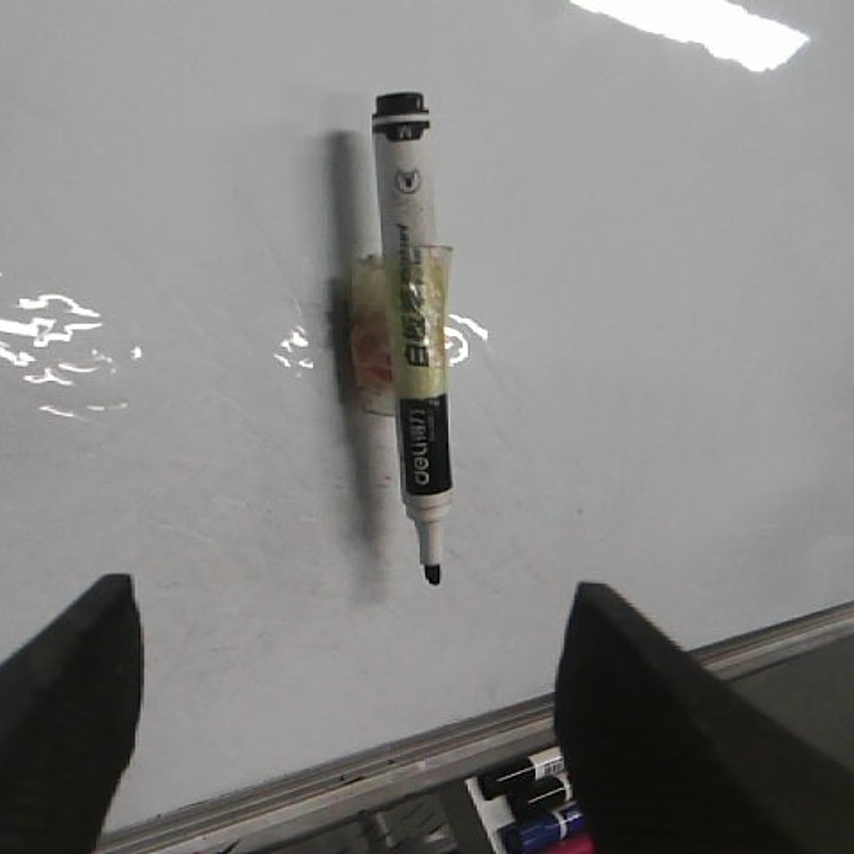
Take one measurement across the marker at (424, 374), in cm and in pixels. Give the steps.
Physical size ≈ 13.2 cm
Edge pixels: (401, 92), (441, 568)
Size in pixels = √((441 - 401)² + (568 - 92)²) = 478 px
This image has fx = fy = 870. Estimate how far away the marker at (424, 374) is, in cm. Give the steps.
Depth = focal length × physical size / size in pixels = 870 × 13.2 / 478 = 24.0 cm
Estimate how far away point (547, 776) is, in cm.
50.6
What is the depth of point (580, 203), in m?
0.304
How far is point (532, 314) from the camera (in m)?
0.298
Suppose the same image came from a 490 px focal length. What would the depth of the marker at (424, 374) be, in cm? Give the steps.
Depth = focal length × physical size / size in pixels = 490 × 13.2 / 478 = 13.5 cm
